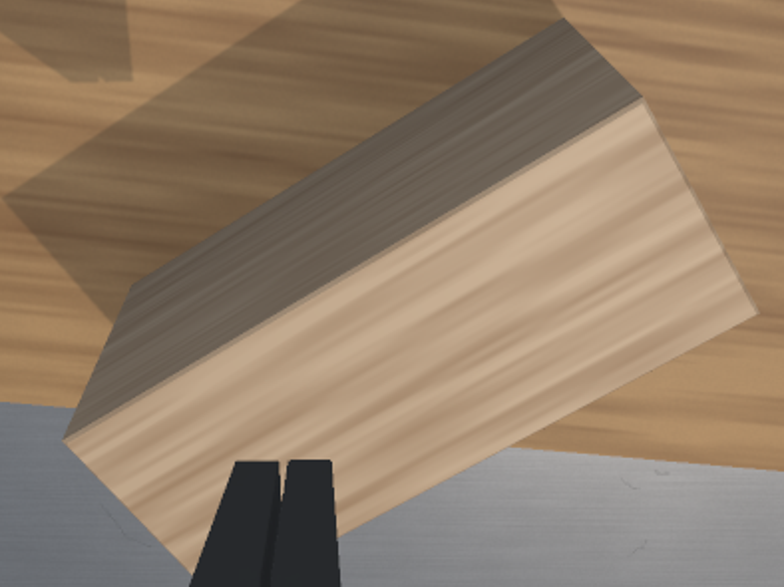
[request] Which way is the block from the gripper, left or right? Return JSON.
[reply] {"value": "right"}
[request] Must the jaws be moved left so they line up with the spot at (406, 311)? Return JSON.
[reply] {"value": false}
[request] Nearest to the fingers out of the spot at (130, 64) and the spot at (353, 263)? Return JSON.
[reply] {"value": "spot at (353, 263)"}
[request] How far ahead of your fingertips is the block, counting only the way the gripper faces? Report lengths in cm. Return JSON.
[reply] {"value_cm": 4.0}
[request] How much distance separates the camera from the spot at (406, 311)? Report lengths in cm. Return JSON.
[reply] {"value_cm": 14.1}
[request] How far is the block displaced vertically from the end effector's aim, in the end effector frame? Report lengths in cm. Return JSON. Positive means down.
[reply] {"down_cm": -0.9}
